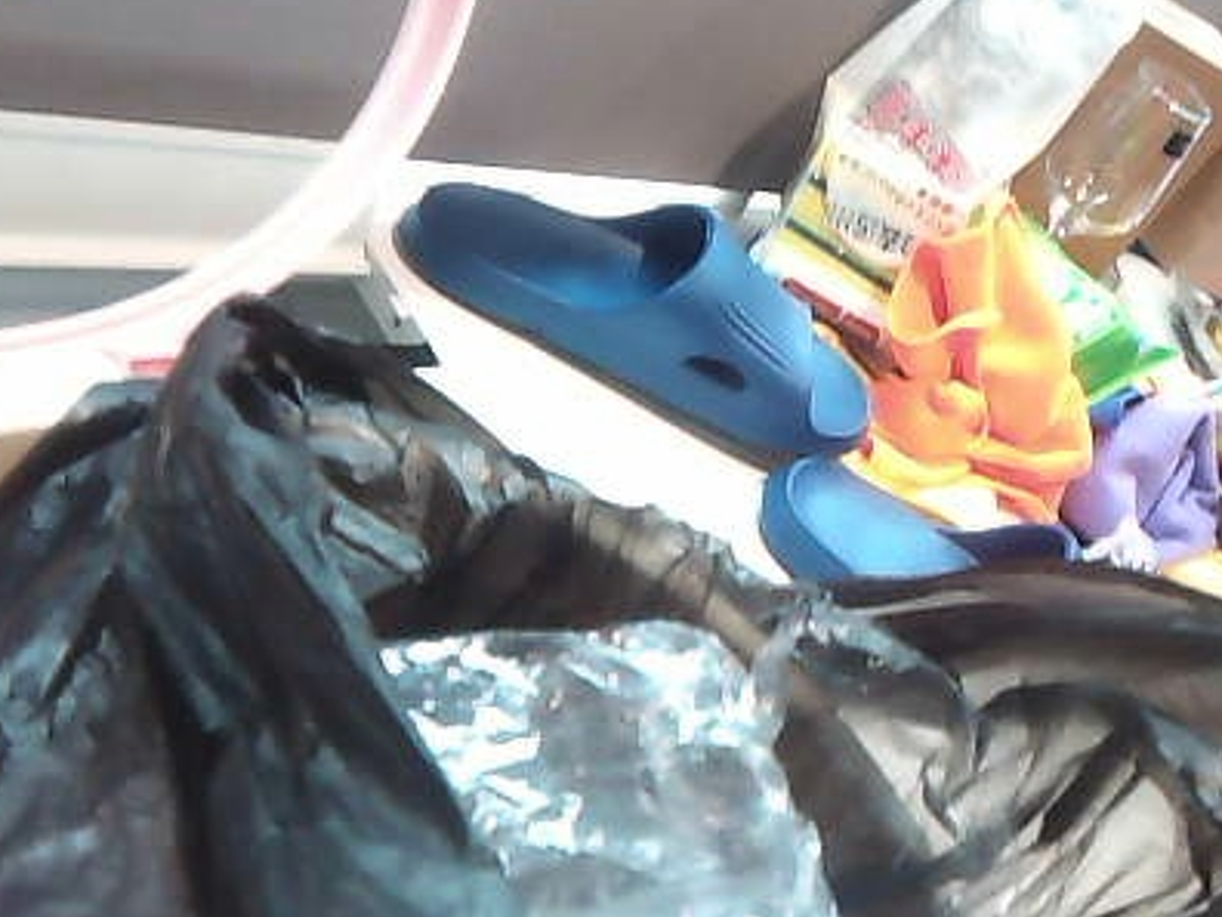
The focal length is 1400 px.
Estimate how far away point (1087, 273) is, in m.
1.015
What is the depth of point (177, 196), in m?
0.655
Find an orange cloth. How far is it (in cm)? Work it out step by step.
Pixel: (979, 412)
Opposite edges: (965, 487), (1024, 231)
Span in the image = √((1024 − 965)² + (487 − 231)²) = 263 px
Physical span ≈ 16.4 cm
Distance from the camera = focal length × physical span / span in the image = 1400 × 16.4 / 263 = 87.3 cm
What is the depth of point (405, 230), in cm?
75.3
